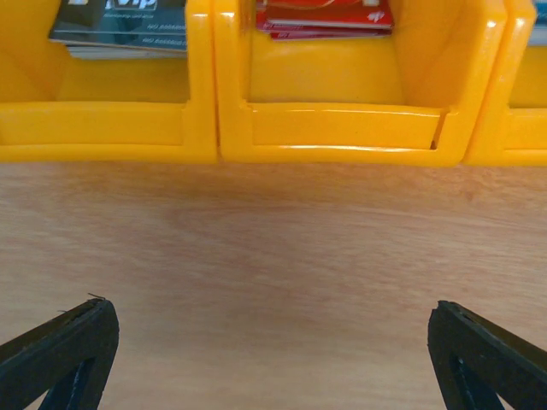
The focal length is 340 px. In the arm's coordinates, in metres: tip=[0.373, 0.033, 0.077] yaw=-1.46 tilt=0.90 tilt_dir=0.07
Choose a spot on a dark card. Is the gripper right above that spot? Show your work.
Dark card: at (120, 22)
Spot straight below the gripper: (265, 337)
Error right in the picture ≈ -0.093 m
Error up in the picture ≈ 0.173 m
Picture right, in the arm's axes = (cos(yaw), sin(yaw)) = (cos(-1.46), sin(-1.46)) = (0.111, -0.994)
Picture up, in the arm's axes = (-sin(yaw), cos(yaw)) = (0.994, 0.111)
Move = error right × picture right + error up × picture up = -0.093 × (0.111, -0.994) + 0.173 × (0.994, 0.111) = (0.162, 0.112) m
Goal = tip + move = (0.373, 0.033) + (0.162, 0.112) = (0.535, 0.145) m
Length of the move = √(0.162² + 0.112²) = 0.197 m
Lined up (within 0.02 m)? 0.197 ≥ 0.02, so no
